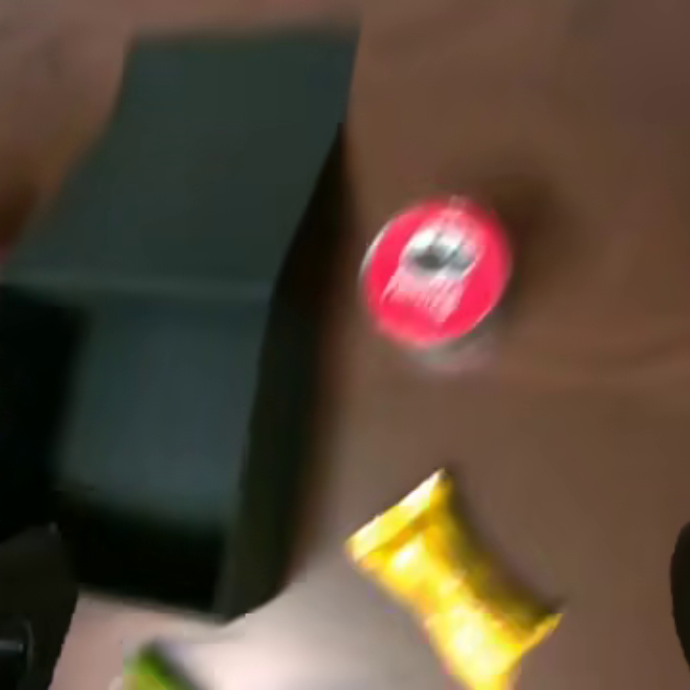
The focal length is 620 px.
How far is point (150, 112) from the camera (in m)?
0.50
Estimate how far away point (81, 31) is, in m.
0.54
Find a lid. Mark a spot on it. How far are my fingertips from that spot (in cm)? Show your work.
Where the fingertips would meet: at (361, 570), depth ≈ 9.5 cm
Lid: at (437, 261), depth ≈ 31.4 cm
Forward = object depth - fingertip depth = 31.4 - 9.5 = 21.9 cm
Right of the fingertips ≈ 3.8 cm
Down from the fingertips ≈ -7.5 cm
Total distance = √(forward² + right² + down²) = √(21.9² + 3.8² + (-7.5)²) = 23.5 cm
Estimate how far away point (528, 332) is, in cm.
39.7
